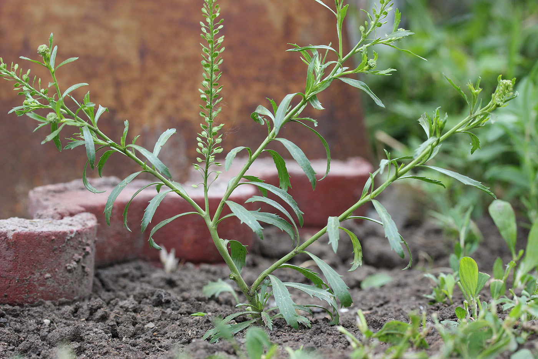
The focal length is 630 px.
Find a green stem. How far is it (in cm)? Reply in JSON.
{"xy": [367, 197], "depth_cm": 42.8}
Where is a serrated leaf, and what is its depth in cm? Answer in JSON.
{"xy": [462, 179], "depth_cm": 41.6}
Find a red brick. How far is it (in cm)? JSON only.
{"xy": [137, 242], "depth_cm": 64.3}
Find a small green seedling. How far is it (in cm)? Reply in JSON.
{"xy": [470, 286], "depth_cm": 46.0}
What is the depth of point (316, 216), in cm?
83.1
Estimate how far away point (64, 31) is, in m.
0.849
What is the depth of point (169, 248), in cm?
66.1
